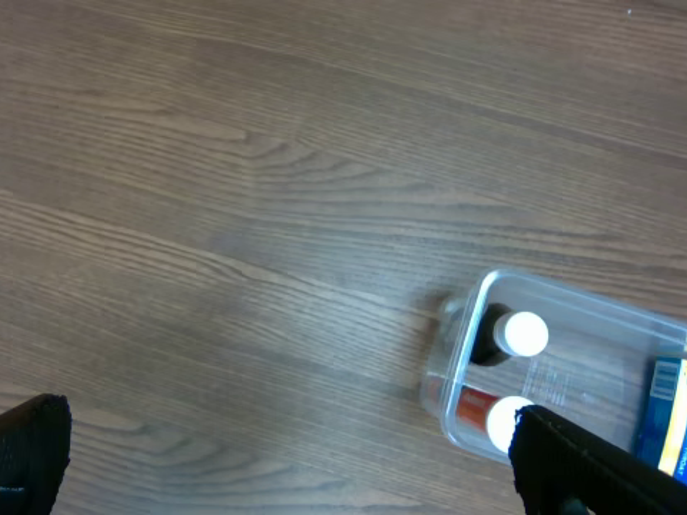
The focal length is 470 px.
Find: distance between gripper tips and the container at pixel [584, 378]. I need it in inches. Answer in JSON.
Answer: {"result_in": 17.0}
